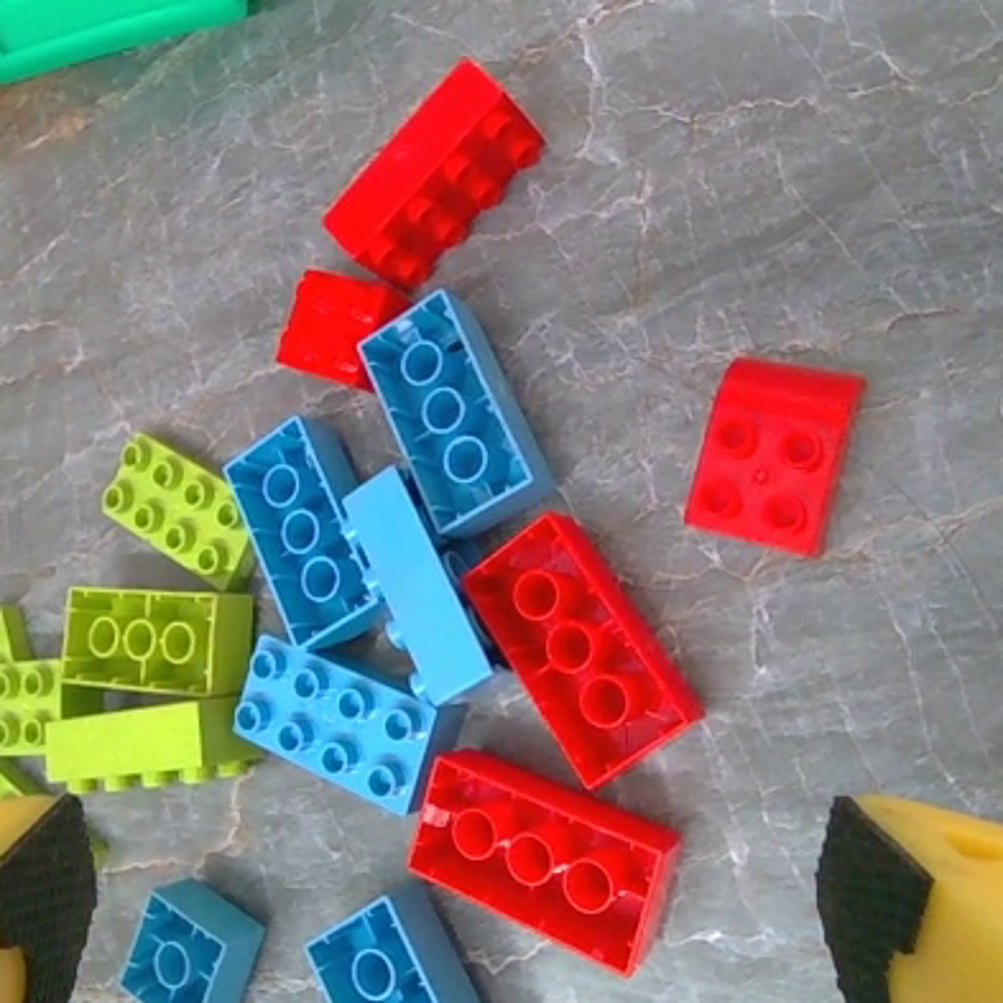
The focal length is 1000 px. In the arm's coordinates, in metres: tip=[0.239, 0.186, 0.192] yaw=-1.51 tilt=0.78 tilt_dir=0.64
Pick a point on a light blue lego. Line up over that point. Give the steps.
Light blue lego: pixel (401, 999)
Going straight down, the gripper lands at: (793, 721)
Gap right in the picture: about -0.103 m
Gap up in the picture: about -0.075 m
Picture right, in the arm's axes = (cos(yaw), sin(yaw)) = (cos(-1.51), sin(-1.51)) = (0.061, -0.998)
Picture up, in the arm's axes = (-sin(yaw), cos(yaw)) = (0.998, 0.061)
Move = gap right * picture right + gap up * picture up = -0.103 * (0.061, -0.998) + (-0.075) * (0.998, 0.061) = (-0.081, 0.098) m
Goal = tip + move = (0.239, 0.186) + (-0.081, 0.098) = (0.158, 0.284) m
Length of the move = sqrt((-0.081)^2 + 0.098^2) = 0.127 m
Lined up before the move (within 0.02 m)? 0.127 >= 0.02, so no
